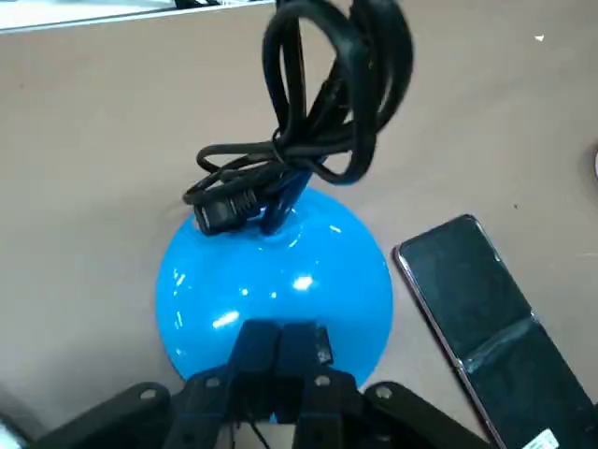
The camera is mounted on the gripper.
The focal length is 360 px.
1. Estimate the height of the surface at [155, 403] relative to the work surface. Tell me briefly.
It's 10.8 cm up.
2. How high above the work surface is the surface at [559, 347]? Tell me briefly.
It's 0.0 cm up.
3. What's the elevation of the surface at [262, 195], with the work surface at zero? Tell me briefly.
Its height is 7.6 cm.
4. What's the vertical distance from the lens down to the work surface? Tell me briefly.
The camera is at 21.6 cm.
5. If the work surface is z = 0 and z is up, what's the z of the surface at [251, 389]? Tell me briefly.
Its height is 9.8 cm.
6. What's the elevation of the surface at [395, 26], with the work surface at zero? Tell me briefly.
Its height is 17.4 cm.
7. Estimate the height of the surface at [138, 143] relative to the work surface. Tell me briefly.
It's 0.0 cm up.
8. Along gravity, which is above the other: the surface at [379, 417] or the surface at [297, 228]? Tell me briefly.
The surface at [379, 417] is higher.
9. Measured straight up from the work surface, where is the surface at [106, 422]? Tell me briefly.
Its height is 11.2 cm.
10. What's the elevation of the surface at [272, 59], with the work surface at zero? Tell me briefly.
It's 14.5 cm up.
